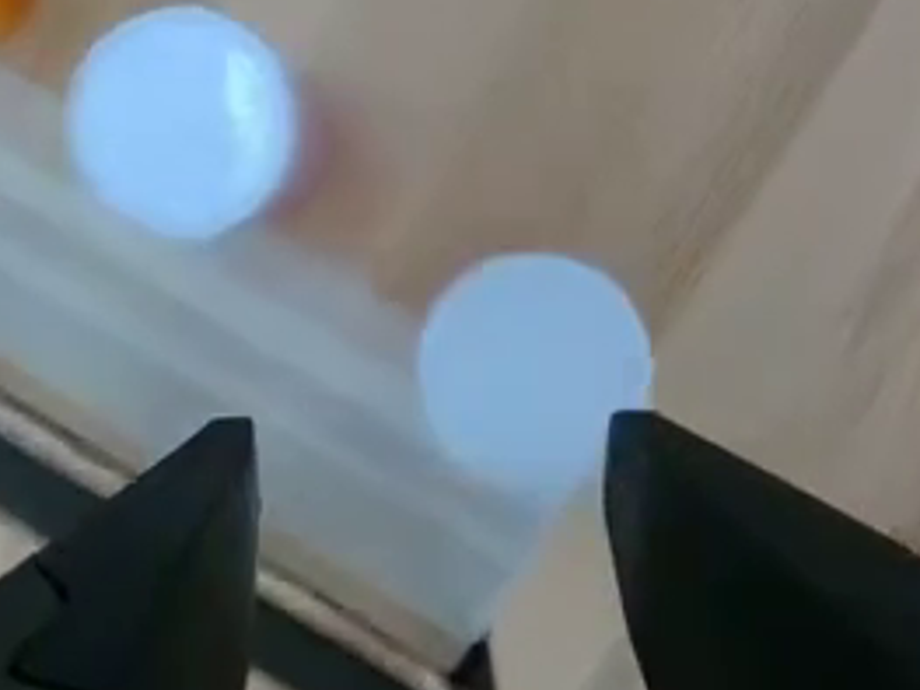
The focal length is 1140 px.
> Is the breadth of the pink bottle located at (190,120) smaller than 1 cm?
nope
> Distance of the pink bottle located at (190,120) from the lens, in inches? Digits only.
5.0
